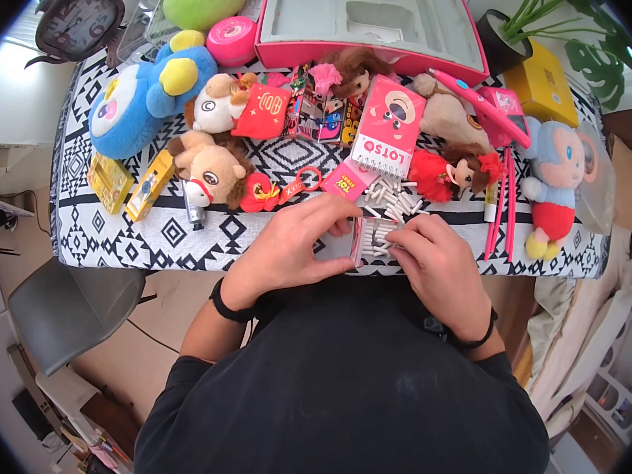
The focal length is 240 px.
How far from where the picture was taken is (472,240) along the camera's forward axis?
32.0 cm

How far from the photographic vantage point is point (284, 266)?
0.260 m

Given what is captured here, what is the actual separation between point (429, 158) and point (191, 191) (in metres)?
0.291

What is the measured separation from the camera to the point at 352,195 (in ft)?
1.002

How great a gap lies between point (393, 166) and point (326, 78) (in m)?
0.136

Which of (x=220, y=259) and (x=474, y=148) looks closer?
(x=474, y=148)

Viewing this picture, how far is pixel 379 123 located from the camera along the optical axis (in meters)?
0.269

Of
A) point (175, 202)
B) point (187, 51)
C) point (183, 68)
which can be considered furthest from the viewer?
point (175, 202)

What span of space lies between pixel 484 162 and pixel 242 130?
0.293 m

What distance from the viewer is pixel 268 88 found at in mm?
260

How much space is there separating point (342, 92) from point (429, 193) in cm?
16.9

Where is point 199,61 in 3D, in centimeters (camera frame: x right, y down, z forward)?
(-14.8, -22.4, 22.4)

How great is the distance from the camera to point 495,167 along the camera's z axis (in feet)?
0.717

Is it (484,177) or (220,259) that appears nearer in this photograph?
(484,177)

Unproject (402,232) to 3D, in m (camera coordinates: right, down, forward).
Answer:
(0.097, -0.005, 0.263)

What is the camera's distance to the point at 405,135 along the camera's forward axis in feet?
0.917

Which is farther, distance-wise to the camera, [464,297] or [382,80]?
[382,80]

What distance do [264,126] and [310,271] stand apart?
0.180 meters

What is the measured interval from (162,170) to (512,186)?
0.539 m

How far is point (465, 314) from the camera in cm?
22.2

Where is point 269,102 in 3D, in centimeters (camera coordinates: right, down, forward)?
(-5.6, -16.3, 26.0)

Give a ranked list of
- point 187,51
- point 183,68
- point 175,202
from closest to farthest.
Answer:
point 183,68, point 187,51, point 175,202

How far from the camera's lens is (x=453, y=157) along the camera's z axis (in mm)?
270
